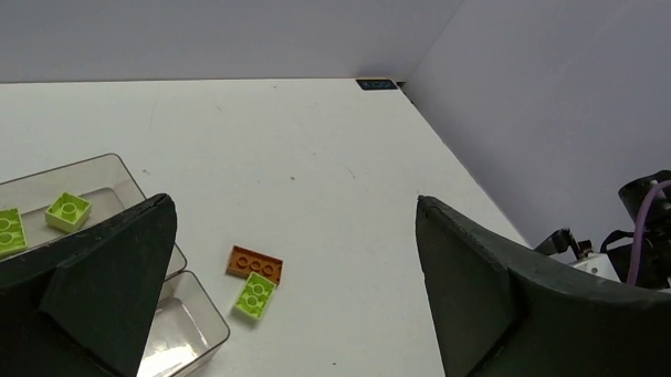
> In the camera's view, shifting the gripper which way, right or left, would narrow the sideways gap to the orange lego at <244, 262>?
Left
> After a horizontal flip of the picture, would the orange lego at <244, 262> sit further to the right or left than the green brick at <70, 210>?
Left
